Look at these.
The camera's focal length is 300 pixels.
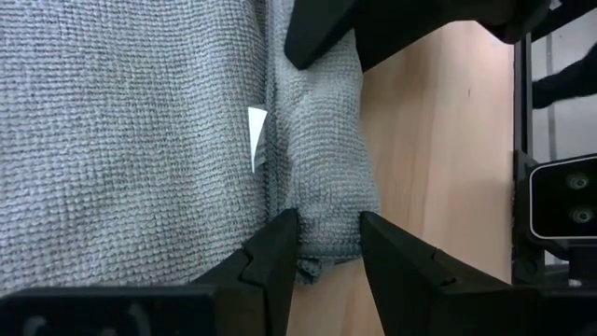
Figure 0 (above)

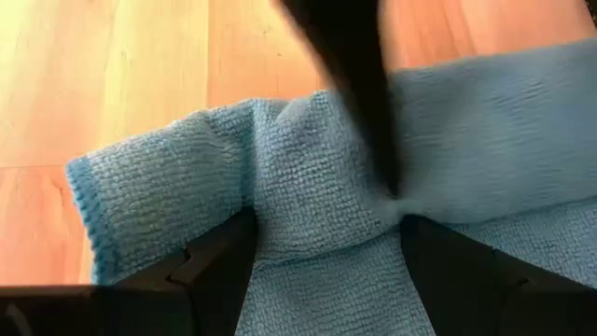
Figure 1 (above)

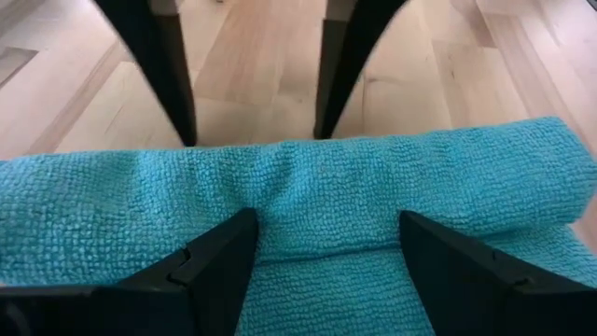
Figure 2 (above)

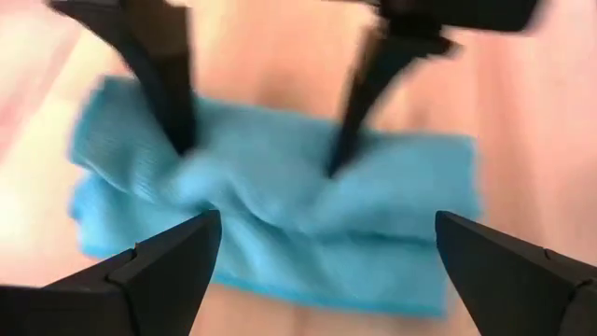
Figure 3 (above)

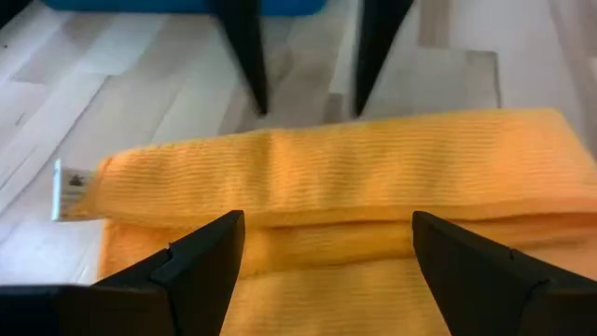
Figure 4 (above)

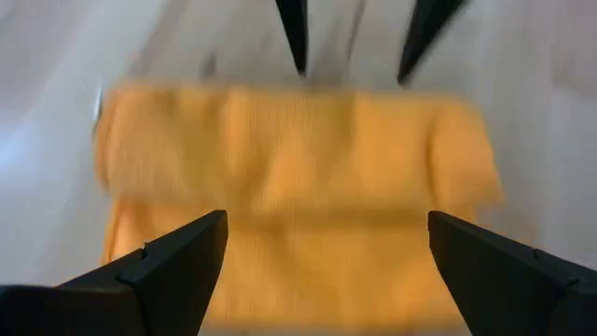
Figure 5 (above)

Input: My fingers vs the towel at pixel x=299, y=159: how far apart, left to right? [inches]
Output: Left by 0.4 in.
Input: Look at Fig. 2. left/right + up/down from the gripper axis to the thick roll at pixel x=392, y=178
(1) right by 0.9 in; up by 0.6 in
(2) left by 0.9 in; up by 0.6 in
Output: 1
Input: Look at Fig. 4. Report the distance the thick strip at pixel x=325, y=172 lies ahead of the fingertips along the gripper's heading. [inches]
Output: 0.6 in.
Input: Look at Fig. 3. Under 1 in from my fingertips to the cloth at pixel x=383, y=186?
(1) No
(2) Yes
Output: 1
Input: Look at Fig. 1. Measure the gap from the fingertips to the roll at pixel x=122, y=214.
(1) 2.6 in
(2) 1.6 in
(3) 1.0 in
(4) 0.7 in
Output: 1
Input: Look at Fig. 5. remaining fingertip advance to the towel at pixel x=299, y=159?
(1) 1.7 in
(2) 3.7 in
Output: 1
